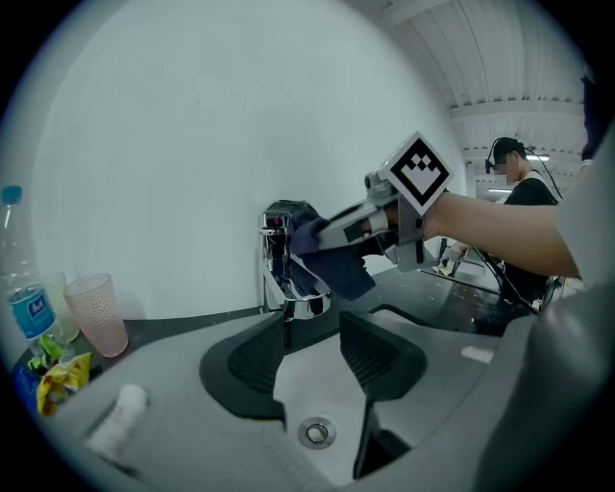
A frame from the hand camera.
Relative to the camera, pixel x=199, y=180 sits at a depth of 7.5in.
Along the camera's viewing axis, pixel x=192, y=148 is 6.8in out.
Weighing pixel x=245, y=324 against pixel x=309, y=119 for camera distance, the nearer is pixel x=245, y=324.
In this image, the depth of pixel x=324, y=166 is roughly 11.8in.
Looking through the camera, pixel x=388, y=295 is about 12.4in away.
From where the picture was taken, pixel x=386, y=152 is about 15.9in away.
